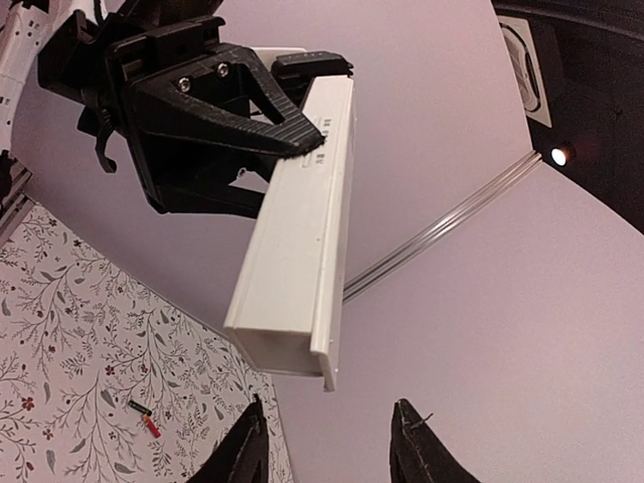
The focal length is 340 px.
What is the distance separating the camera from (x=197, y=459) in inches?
18.69

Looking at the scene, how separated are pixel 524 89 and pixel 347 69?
2630 millimetres

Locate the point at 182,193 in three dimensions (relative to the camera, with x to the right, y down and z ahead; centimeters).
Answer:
(-6.5, -2.1, 14.9)

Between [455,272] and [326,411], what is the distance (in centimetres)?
43.8

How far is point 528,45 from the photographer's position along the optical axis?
1.784 m

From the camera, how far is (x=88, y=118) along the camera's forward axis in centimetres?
20.0

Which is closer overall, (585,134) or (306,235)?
(306,235)

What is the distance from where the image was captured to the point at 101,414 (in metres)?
0.377

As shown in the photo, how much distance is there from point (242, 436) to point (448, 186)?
2.640 feet

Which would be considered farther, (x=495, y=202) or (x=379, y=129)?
(x=495, y=202)

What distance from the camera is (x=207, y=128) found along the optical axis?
0.385 feet

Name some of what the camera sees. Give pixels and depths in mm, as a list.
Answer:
- remote control (298, 252): 86 mm
- table (143, 414): 444 mm

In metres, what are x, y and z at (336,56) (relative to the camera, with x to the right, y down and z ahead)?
(0.008, -0.114, 0.194)

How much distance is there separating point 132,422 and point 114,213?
0.392m

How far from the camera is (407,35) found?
1.776 ft

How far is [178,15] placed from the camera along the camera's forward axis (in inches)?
7.05

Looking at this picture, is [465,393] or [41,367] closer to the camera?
[41,367]

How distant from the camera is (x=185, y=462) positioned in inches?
17.63
